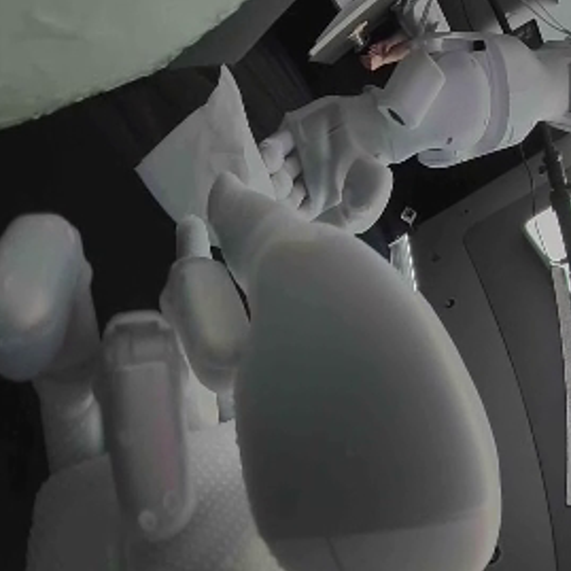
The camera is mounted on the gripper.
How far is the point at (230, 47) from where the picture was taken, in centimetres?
around 47.1 centimetres

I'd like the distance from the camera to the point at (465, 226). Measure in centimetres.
around 221.9 centimetres

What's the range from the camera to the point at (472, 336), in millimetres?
around 1557 millimetres

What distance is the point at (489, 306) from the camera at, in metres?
around 1.583 metres

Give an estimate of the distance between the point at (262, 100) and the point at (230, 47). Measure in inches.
around 44.5 inches

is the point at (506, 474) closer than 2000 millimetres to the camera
yes

